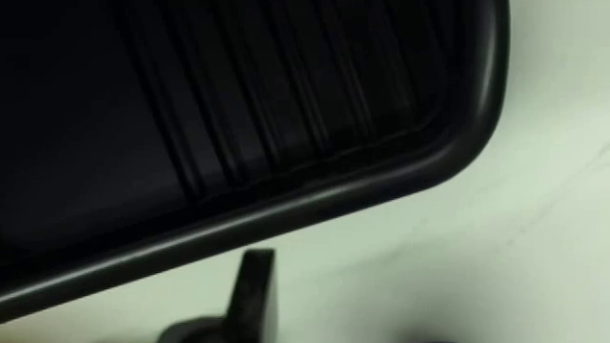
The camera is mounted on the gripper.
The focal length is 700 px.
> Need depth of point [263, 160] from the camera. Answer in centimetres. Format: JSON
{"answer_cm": 26.8}
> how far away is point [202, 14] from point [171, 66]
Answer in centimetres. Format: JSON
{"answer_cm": 2.3}
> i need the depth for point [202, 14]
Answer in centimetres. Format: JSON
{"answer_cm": 26.0}
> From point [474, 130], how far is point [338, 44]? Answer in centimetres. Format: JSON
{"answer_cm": 5.9}
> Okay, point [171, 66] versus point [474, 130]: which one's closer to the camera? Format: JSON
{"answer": "point [474, 130]"}
